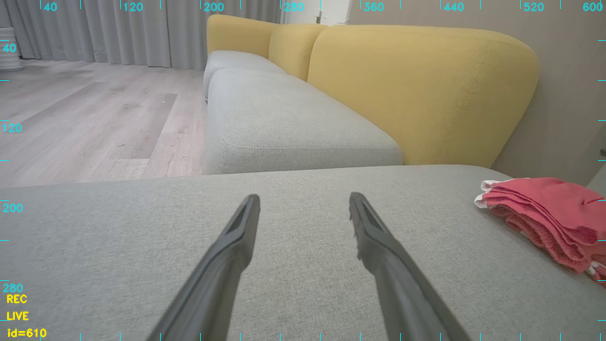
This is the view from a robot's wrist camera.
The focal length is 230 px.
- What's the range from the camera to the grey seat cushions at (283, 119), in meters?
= 0.651
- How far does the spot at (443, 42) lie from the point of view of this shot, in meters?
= 0.646
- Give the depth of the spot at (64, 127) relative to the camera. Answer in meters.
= 1.174
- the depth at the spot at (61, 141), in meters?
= 1.053
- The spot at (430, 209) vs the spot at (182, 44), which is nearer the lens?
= spot at (430, 209)
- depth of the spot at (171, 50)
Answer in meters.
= 2.902
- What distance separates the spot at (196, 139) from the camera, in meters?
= 1.289
